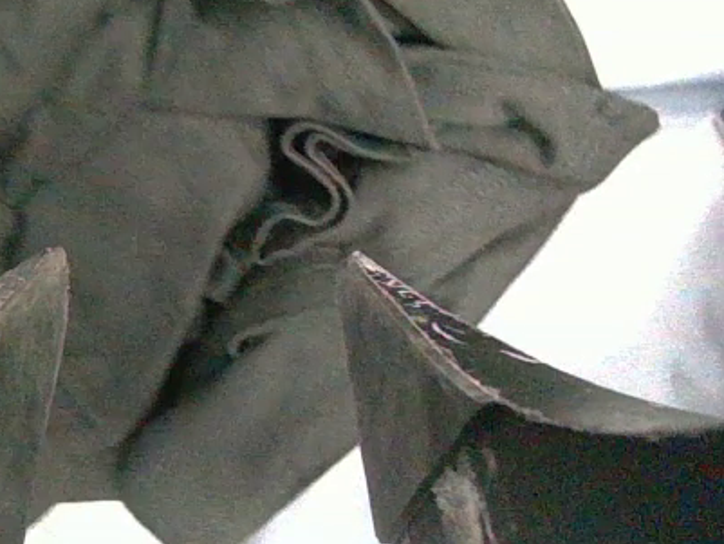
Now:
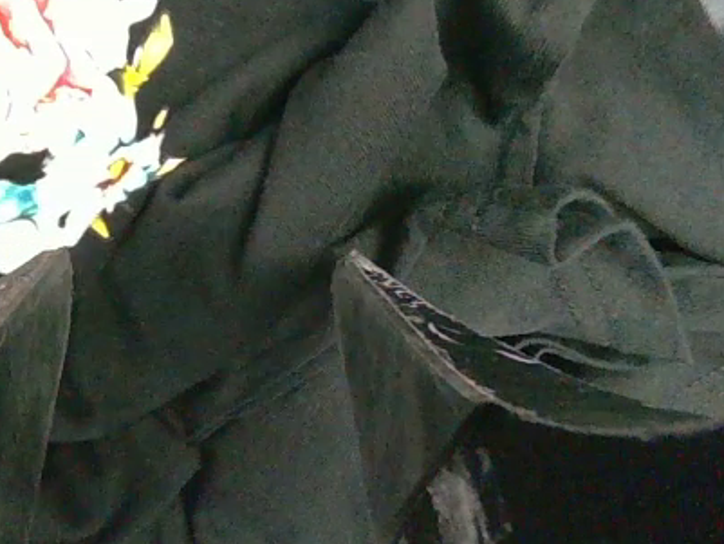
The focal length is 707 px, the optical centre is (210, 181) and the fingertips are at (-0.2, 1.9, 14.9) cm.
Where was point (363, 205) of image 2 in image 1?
out of view
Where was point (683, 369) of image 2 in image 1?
[440, 162]
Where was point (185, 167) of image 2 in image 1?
out of view
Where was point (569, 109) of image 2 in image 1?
out of view
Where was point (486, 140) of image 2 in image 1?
out of view
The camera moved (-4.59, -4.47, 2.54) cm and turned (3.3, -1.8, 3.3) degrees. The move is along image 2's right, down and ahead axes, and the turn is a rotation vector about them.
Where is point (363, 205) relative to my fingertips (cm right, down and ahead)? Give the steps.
Same point in image 1: out of view, so can't triangulate
Estimated depth ≈ 14.7 cm
Right of the camera = (x - centre x) × depth / focal length = (363 - 210) × 14.7 / 707 = 3.2 cm
Down from the camera = (y - centre y) × depth / focal length = (205 - 181) × 14.7 / 707 = 0.5 cm
Offset = (right, down, depth) - fingertips = (3.2, 0.5, 14.7) - (-0.2, 1.9, 14.9) = (3.4, -1.4, -0.2) cm
Between the fingers? maybe
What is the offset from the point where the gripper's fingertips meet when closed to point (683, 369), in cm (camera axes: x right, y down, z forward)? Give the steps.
Same point in image 1: (440, 162)
Lens distortion: small
Corrected for the turn = (440, 162) rotated by (-3.3, 1.8, -3.3) degrees = (464, 189)
Shift in x = 464 - 683 = -219 px
Pixels from centre = 464 - 210 = 254 px
Depth = (focal length × move right - pixels from centre × move ahead) / shift = (707 × (-4.59) - 254 × 2.54) / (-219) = (-3245.13 - 645.16) / (-219) = -3890.29 / (-219) = 17.8 cm
Right of the camera ≈ 12.1 cm
Down from the camera ≈ 4.8 cm
Offset = (right, down, depth) - fingertips = (12.1, 4.8, 17.8) - (-0.2, 1.9, 14.9) = (12.3, 2.9, 2.9) cm
Between the fingers? no
